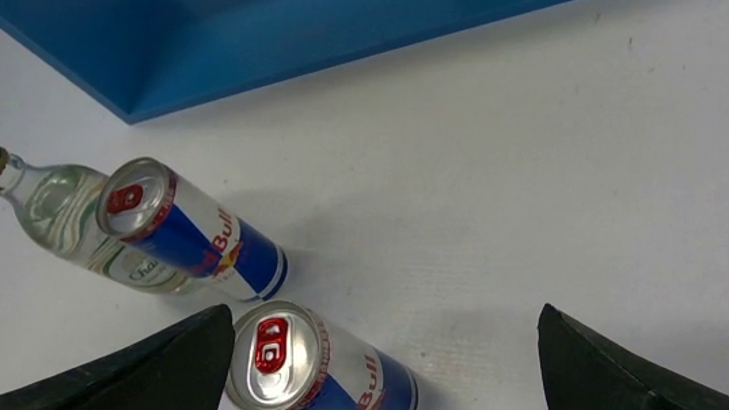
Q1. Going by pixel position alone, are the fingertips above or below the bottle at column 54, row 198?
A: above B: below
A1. B

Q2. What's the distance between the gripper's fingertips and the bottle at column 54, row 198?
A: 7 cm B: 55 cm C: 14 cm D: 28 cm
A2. D

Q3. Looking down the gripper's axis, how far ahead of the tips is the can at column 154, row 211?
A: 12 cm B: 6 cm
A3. A

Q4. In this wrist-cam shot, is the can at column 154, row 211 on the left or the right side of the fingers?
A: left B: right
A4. A

